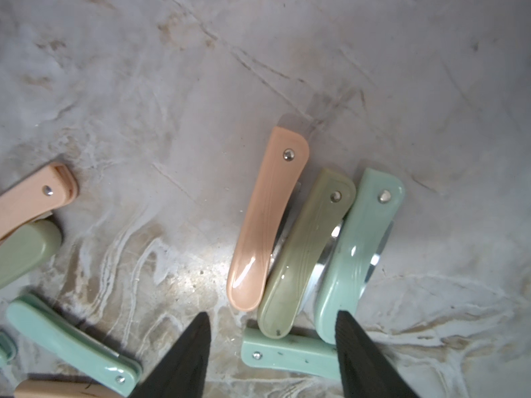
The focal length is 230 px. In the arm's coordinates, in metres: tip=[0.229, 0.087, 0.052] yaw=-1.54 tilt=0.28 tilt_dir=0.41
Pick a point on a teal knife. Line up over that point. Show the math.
Teal knife: pixel (31, 316)
Going straight down, the gripper lands at: (281, 279)
Offset right in the picture ≈ -0.162 m
Offset up in the picture ≈ -0.033 m
Picture right, in the arm's axes = (cos(yaw), sin(yaw)) = (cos(-1.54), sin(-1.54)) = (0.031, -1.000)
Picture up, in the arm's axes = (-sin(yaw), cos(yaw)) = (1.000, 0.031)
Move = offset right * picture right + offset up * picture up = -0.162 * (0.031, -1.000) + (-0.033) * (1.000, 0.031) = (-0.038, 0.161) m
New position = tip + move = (0.229, 0.087) + (-0.038, 0.161) = (0.191, 0.248) m
Distance to move = sqrt((-0.038)^2 + 0.161^2) = 0.165 m
Lined up before the move (within 0.02 m)? 0.165 >= 0.02, so no
